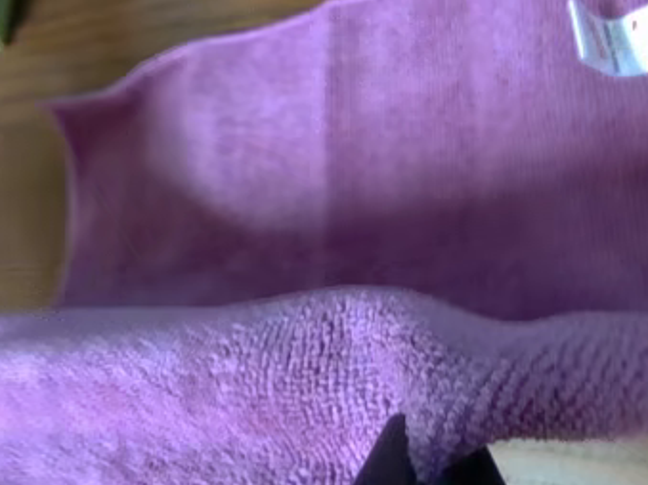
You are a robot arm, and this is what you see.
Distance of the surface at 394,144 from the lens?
23.2 cm
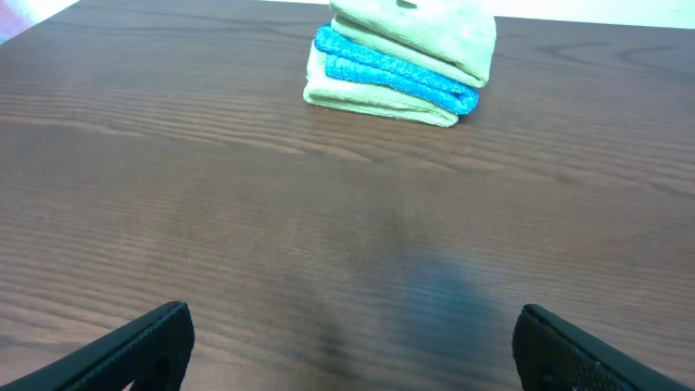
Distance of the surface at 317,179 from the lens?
30.3 cm
